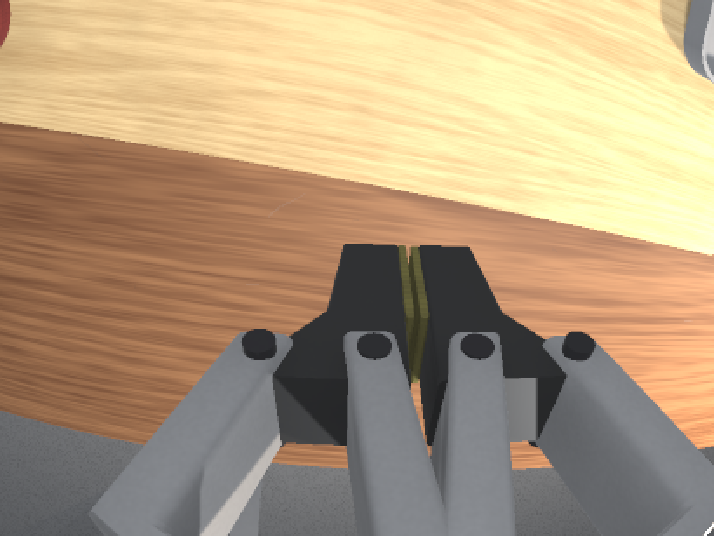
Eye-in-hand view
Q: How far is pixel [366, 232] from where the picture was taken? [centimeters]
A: 32.4
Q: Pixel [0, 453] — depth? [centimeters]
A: 180.2
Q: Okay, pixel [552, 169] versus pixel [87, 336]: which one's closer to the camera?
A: pixel [552, 169]
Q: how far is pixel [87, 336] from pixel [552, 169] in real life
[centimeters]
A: 37.8
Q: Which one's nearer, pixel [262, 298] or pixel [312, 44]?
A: pixel [312, 44]
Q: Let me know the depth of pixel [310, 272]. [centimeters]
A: 34.3
